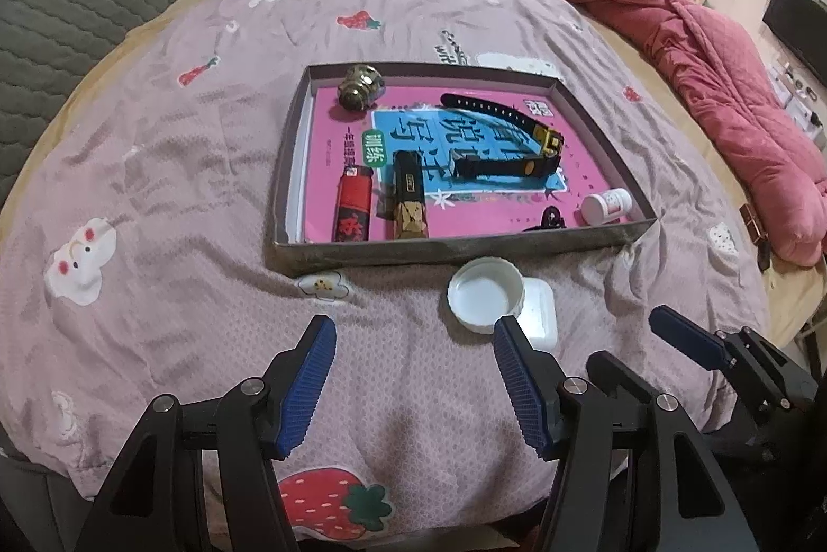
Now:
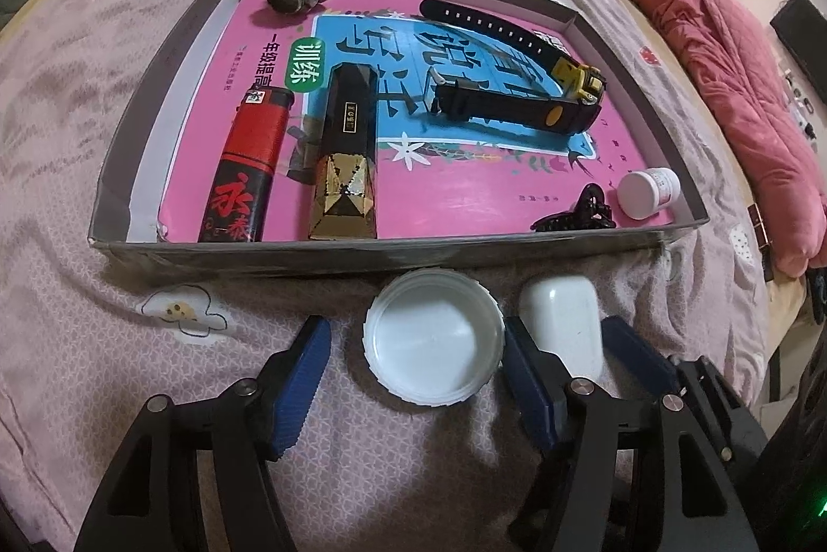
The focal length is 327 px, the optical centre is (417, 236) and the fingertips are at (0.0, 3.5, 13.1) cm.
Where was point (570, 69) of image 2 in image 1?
[543, 132]
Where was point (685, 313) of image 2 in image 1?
[644, 286]
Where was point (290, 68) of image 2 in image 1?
[365, 152]
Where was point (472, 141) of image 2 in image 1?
[479, 190]
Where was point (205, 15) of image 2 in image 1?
[299, 113]
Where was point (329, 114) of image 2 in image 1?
[397, 181]
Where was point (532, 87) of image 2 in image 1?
[520, 148]
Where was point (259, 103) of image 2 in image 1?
[355, 175]
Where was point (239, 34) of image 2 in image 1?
[324, 126]
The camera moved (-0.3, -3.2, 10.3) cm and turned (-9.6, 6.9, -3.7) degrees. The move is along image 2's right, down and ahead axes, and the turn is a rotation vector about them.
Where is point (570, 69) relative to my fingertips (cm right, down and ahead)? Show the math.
Match in image 1: (543, 132)
Lens distortion: too large to triangulate
Depth by eye ≈ 16.9 cm
Right of the camera ≈ 9.6 cm
Down from the camera ≈ -10.4 cm
From the fingertips = (right, down, depth) - fingertips = (9.6, -10.4, 16.9) - (0.0, 3.5, 13.1) = (9.6, -13.9, 3.8) cm
Between the fingers? no
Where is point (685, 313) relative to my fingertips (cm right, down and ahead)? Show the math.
Match in image 1: (644, 286)
Lens distortion: too large to triangulate
Depth by eye ≈ 14.3 cm
Right of the camera ≈ 16.1 cm
Down from the camera ≈ 4.6 cm
From the fingertips = (right, down, depth) - fingertips = (16.1, 4.6, 14.3) - (0.0, 3.5, 13.1) = (16.1, 1.1, 1.2) cm
Between the fingers? no
